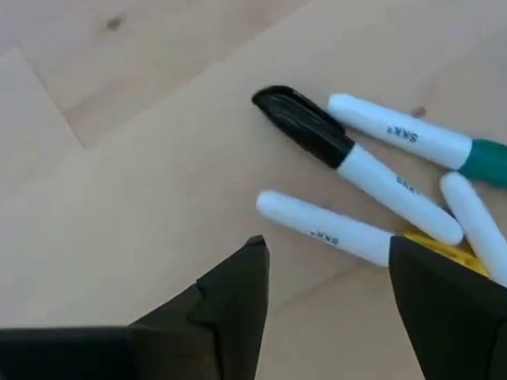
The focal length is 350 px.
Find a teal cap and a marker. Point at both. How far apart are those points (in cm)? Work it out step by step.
Teal cap: at (499, 166), depth ≈ 12.9 cm
Marker: at (306, 123), depth ≈ 12.8 cm
Difference across the image ≈ 7.3 cm
Depth difference = 12.9 - 12.8 = 0.1 cm
Distance = √(difference across the image² + depth difference²) = √(7.3² + 0.1²) = 7.3 cm
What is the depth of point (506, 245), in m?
0.132
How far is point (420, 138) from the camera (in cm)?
13.0
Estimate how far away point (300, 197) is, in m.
0.138
